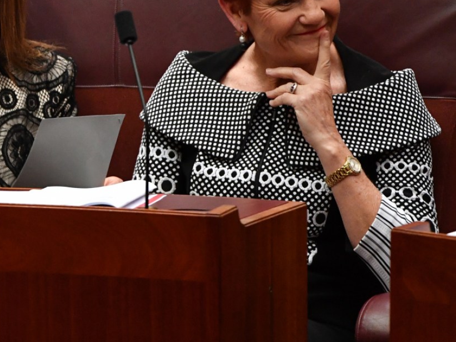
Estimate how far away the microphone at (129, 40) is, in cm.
749.3
